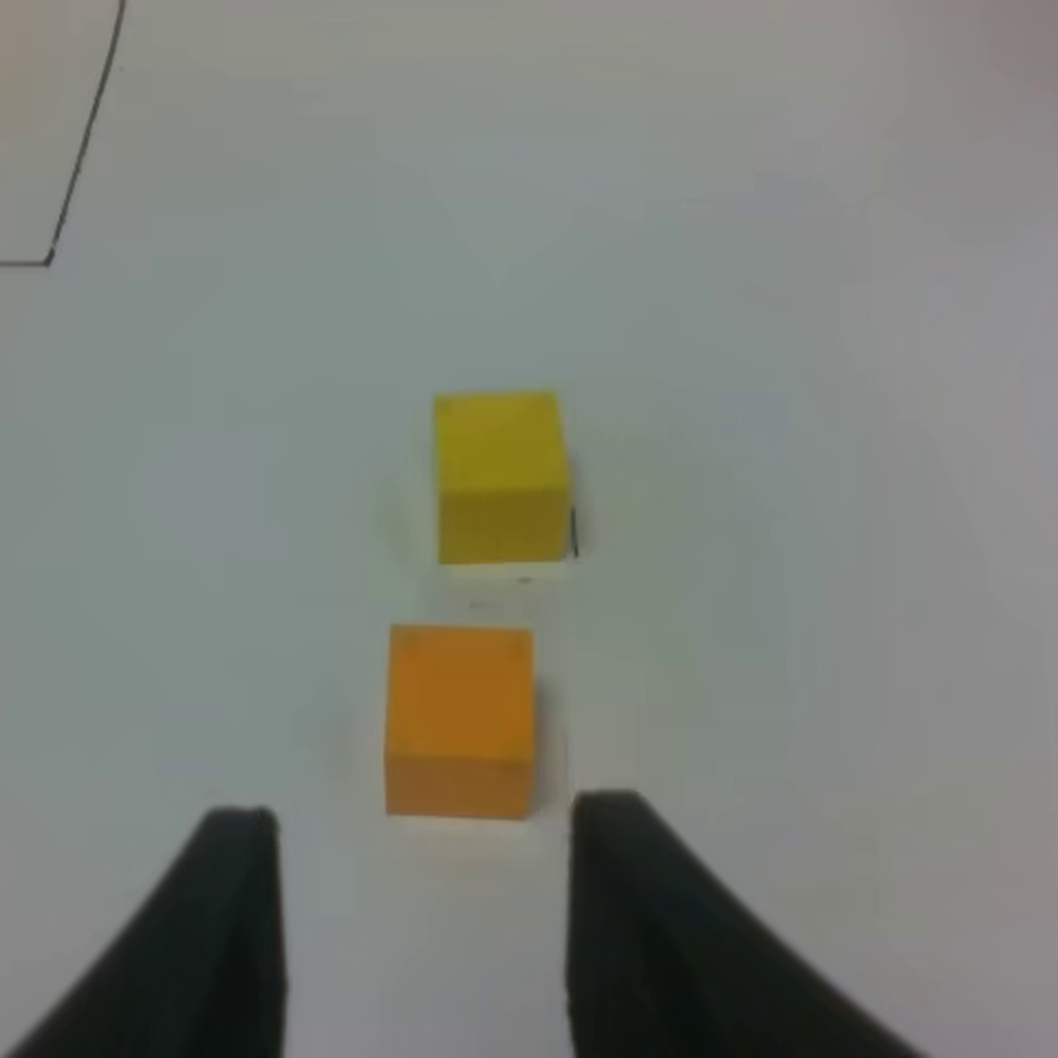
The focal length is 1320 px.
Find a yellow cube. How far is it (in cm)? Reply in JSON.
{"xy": [503, 463], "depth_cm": 41.1}
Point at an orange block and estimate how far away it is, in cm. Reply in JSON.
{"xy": [459, 743], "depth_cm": 35.6}
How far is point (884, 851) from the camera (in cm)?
37.1
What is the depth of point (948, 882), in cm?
10.6
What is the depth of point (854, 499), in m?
0.45
